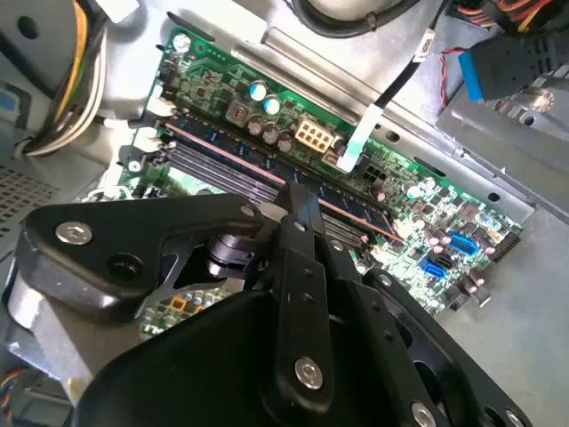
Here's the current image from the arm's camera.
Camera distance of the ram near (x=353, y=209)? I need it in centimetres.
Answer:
19.1 centimetres
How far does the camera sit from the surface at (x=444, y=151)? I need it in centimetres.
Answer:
21.4 centimetres
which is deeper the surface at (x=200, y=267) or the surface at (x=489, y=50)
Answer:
The surface at (x=489, y=50)
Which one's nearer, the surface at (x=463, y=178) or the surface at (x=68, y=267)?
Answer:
The surface at (x=68, y=267)
